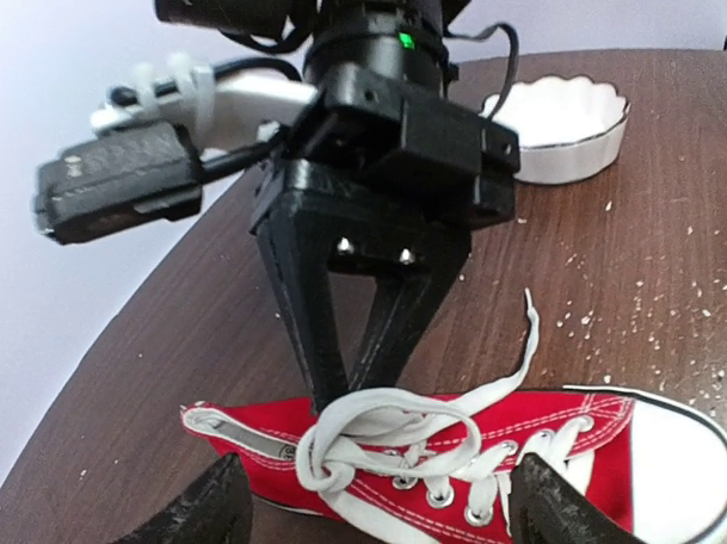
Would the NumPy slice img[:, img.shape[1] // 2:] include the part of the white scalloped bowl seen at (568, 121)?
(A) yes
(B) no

A

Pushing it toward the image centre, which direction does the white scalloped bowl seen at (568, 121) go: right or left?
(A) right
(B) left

B

